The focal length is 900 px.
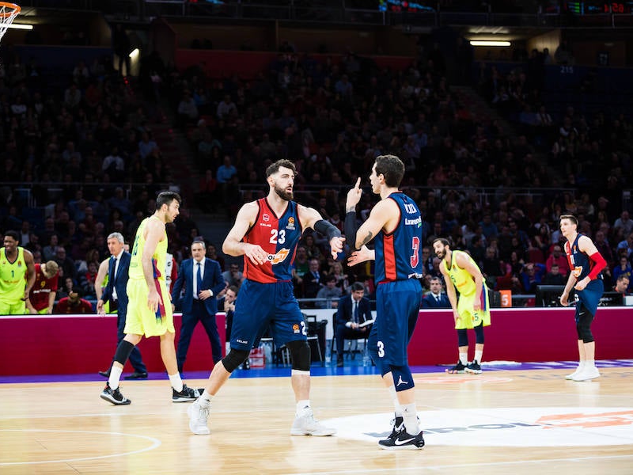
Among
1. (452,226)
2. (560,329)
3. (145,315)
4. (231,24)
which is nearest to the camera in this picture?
(145,315)

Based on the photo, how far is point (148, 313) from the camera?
384 inches

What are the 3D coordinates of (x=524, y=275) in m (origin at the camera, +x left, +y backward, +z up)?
(-4.40, -19.07, -0.81)

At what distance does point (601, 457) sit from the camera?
617cm

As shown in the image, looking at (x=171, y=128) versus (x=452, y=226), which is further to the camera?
(x=171, y=128)

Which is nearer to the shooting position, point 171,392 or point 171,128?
point 171,392

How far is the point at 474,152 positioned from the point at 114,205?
34.2ft

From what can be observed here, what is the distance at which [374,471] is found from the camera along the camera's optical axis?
19.0 ft

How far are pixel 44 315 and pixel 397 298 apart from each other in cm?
857

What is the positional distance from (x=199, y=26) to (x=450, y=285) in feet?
61.1

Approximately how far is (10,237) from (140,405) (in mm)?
5193

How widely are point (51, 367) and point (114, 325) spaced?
3.88ft

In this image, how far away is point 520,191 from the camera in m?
23.0

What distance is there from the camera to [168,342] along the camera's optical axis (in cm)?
970

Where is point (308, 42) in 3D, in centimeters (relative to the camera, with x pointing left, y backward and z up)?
(28, -3050, 659)

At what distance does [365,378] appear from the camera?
13079mm

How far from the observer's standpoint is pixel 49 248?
1704cm

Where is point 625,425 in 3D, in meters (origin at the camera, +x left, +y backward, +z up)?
(-2.67, -7.81, -1.63)

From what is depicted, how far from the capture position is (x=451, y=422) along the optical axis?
820cm

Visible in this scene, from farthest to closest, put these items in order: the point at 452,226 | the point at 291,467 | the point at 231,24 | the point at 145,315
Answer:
1. the point at 231,24
2. the point at 452,226
3. the point at 145,315
4. the point at 291,467

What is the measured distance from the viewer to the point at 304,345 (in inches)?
296

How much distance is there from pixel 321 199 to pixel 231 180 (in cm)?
216

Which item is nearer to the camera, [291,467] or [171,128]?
[291,467]
